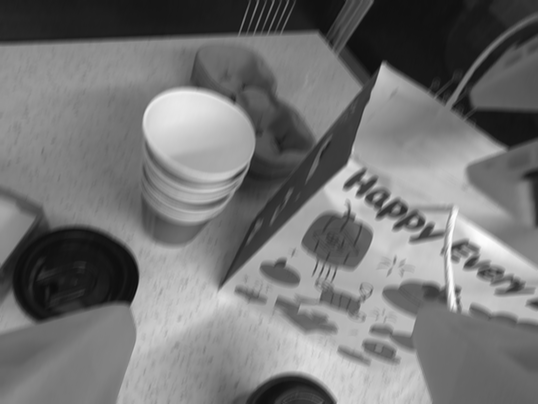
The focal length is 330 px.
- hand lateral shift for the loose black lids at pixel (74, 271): Left 17.6 centimeters
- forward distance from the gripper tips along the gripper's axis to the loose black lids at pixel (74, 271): 15.7 centimeters
